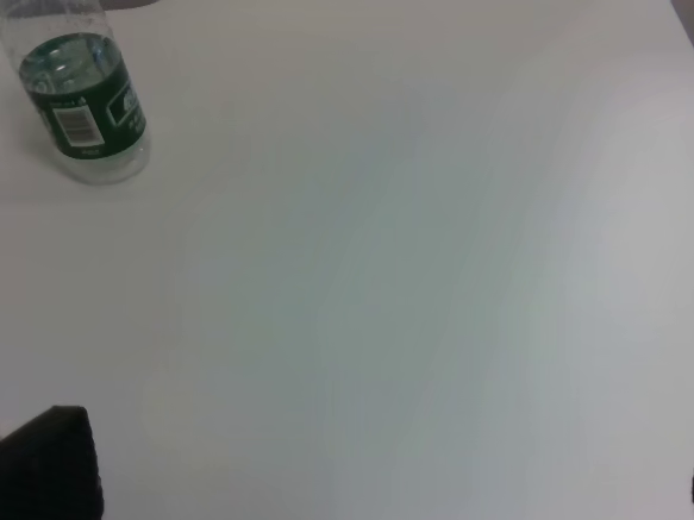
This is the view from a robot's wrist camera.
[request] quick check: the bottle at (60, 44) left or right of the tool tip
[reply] Relative to the gripper, the bottle at (60, 44) is on the left.
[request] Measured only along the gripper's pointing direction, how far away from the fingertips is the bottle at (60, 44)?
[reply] Measured along the approach axis, the fingertips are short of the bottle at (60, 44) by 30.6 centimeters.
